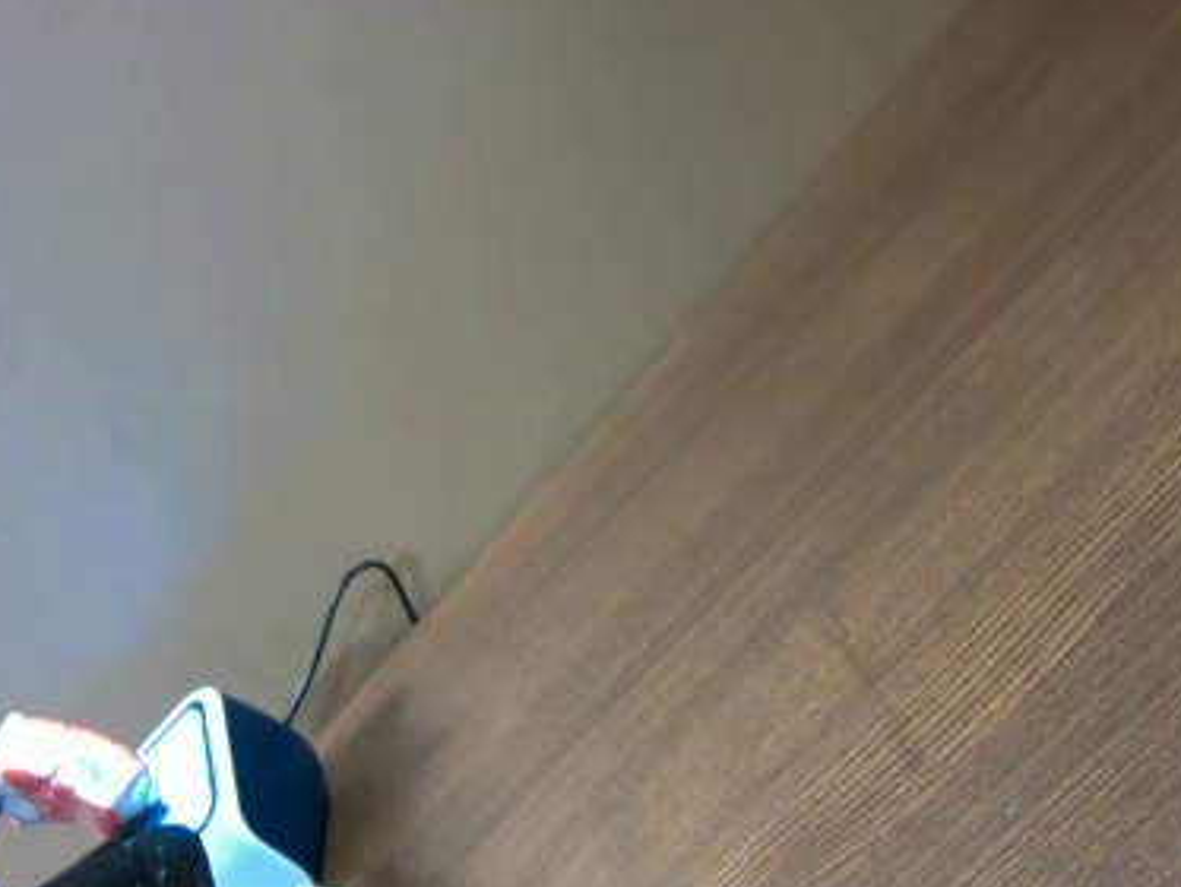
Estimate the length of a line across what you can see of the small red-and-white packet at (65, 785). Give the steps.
Actual size ≈ 4.3 cm
Endpoints: (59, 823), (77, 726)
Size in pixels = √((77 - 59)² + (823 - 726)²) = 99 px
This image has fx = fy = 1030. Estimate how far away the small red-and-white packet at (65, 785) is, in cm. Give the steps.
Distance from the camera = focal length · actual size / size in pixels = 1030 · 4.3 / 99 = 44.7 cm
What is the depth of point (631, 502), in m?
0.525
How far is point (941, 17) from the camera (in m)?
0.600
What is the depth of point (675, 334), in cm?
62.2
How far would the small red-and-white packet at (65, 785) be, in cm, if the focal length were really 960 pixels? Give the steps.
Distance from the camera = focal length · actual size / size in pixels = 960 · 4.3 / 99 = 41.7 cm
